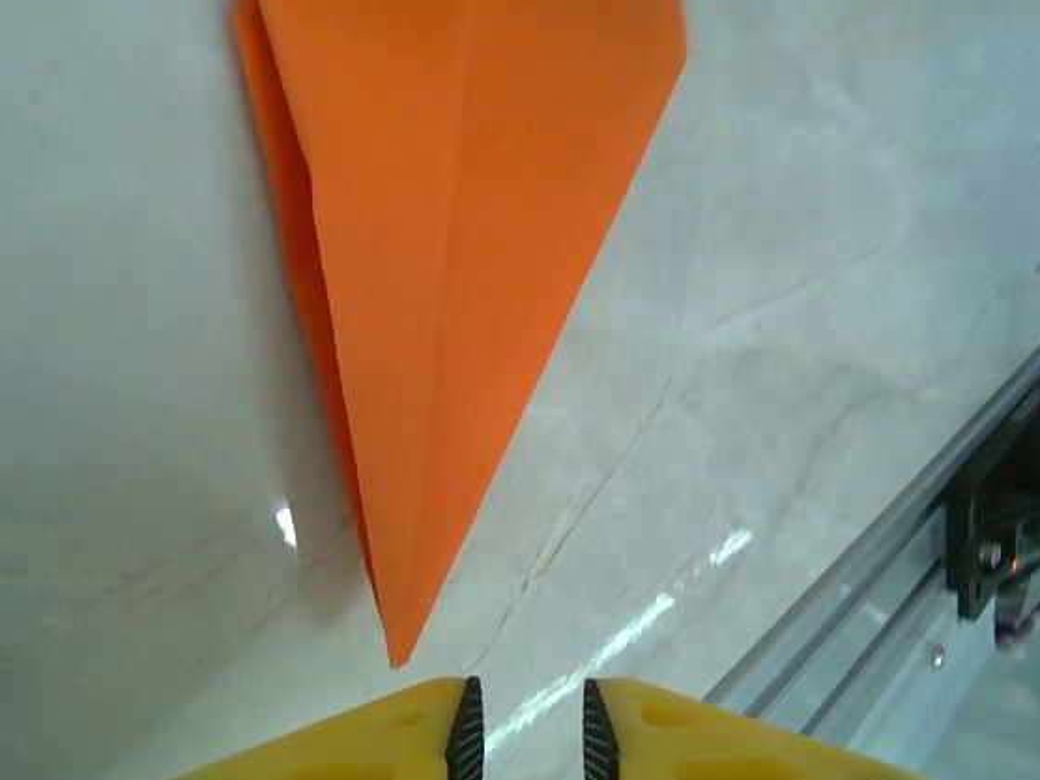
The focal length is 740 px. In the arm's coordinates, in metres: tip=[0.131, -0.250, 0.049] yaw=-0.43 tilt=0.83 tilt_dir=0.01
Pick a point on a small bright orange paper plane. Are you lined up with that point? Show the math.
Small bright orange paper plane: at (483, 231)
Where the gripper would land if lowered straight down: (388, 641)
Gap right in the image ≈ 0.022 m
Gap up in the image ≈ 0.064 m
Image right, in the arm's axes = (cos(yaw), sin(yaw)) = (cos(-0.43), sin(-0.43)) = (0.909, -0.417)
Image up, in the arm's axes = (-sin(yaw), cos(yaw)) = (0.417, 0.909)
Move = gap right × image right + gap up × image up = 0.022 × (0.909, -0.417) + 0.064 × (0.417, 0.909) = (0.047, 0.049) m
Goal = tip + move = (0.131, -0.250) + (0.047, 0.049) = (0.178, -0.201) m
Length of the move = √(0.047² + 0.049²) = 0.068 m
Lined up (within 0.02 m)? 0.068 ≥ 0.02, so no
